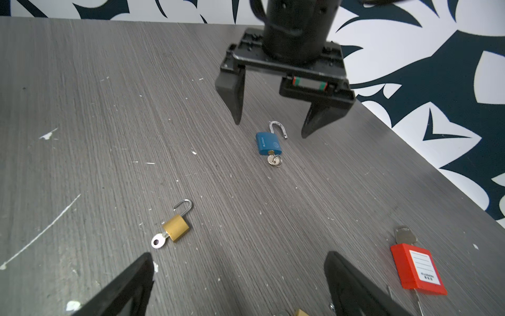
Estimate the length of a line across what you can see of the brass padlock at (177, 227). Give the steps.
Real size ≈ 2.2 cm
Endpoints: (168, 221), (185, 233)
Size in pixels = √((185 − 168)² + (233 − 221)²) = 21 px
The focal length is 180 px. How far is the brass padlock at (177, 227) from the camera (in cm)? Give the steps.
Depth = focal length × real size / size in pixels = 180 × 2.2 / 21 = 18.9 cm
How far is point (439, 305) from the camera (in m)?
0.214
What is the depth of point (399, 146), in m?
0.390
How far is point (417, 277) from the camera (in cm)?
20.5
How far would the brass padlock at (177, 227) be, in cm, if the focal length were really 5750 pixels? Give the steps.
Depth = focal length × real size / size in pixels = 5750 × 2.2 / 21 = 602.4 cm
